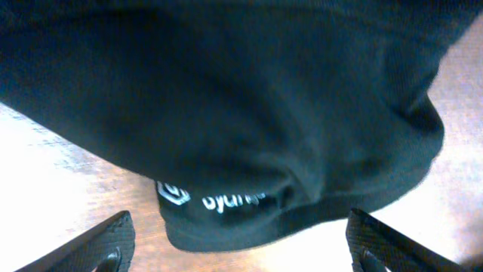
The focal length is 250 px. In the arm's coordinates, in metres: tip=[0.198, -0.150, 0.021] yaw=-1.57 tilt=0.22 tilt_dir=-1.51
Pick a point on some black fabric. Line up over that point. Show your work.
Black fabric: pixel (255, 102)
Where the gripper would land: (232, 196)
Gap right in the image ~ 0.013 m
Gap up in the image ~ 0.038 m
Image right, in the arm's axes = (cos(yaw), sin(yaw)) = (cos(-1.57), sin(-1.57)) = (0.001, -1.000)
Image up, in the arm's axes = (-sin(yaw), cos(yaw)) = (1.000, 0.001)
Move = gap right * image right + gap up * image up = 0.013 * (0.001, -1.000) + 0.038 * (1.000, 0.001) = (0.038, -0.013) m
Goal = tip + move = (0.198, -0.150) + (0.038, -0.013) = (0.236, -0.163) m
Length of the move = sqrt(0.038**2 + (-0.013)**2) = 0.040 m
Lined up before moving (within 0.02 m)? 0.040 >= 0.02, so no
